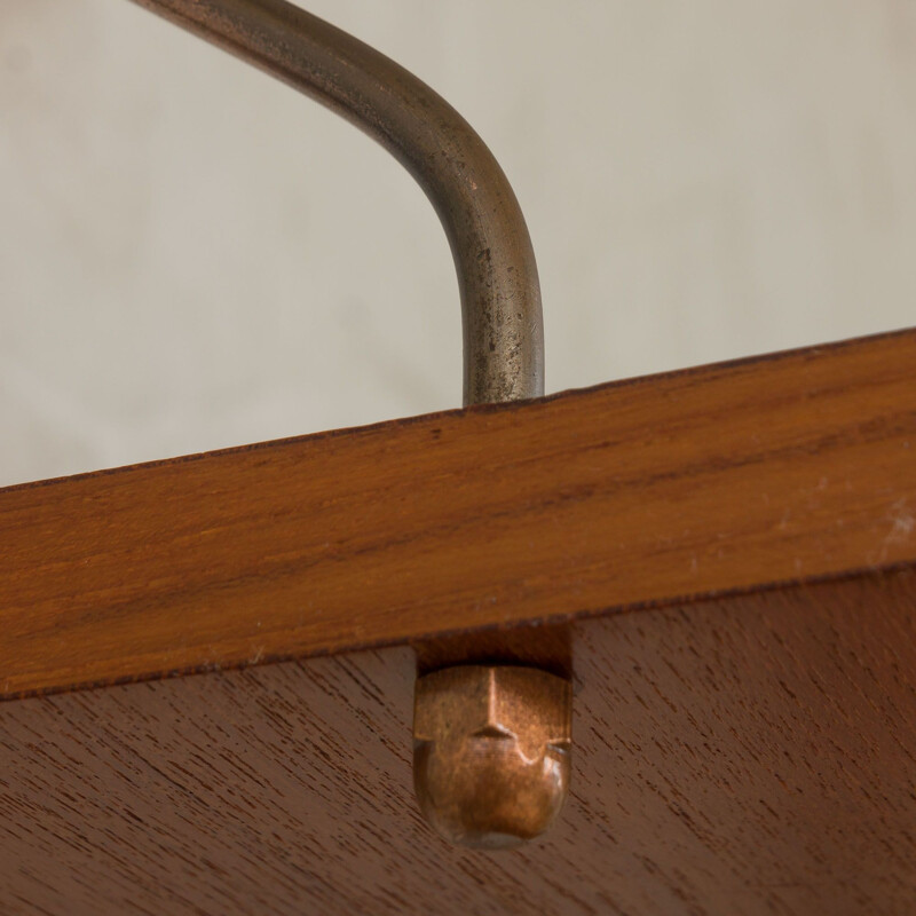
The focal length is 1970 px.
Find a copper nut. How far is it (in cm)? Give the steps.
Location: (491, 752)
Edge pixels: (487, 849), (496, 665)
Size in the image = √((496 − 487)² + (849 − 665)²) = 184 px
Physical size ≈ 1.2 cm
Distance from the camera = focal length × physical size ÷ size in the image = 1970 × 1.2 ÷ 184 = 12.8 cm
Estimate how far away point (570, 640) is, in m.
0.125
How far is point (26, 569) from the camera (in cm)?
13.8
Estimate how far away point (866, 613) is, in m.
0.121
